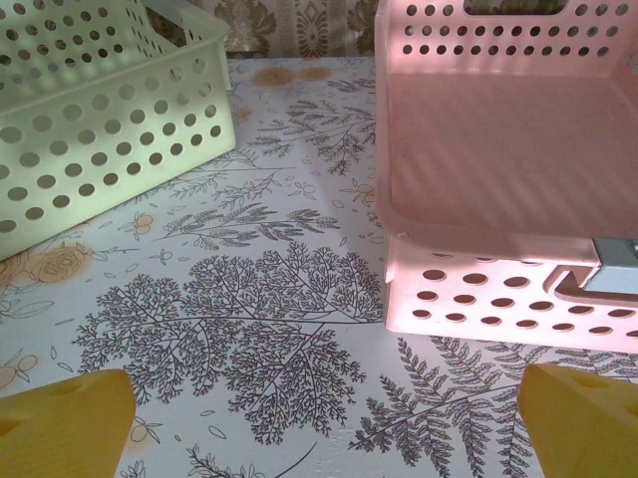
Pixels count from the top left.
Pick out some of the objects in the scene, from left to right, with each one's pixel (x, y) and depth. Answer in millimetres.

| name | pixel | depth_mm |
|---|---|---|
| green plastic basket | [99, 109] | 208 |
| pink plastic basket | [506, 145] | 274 |

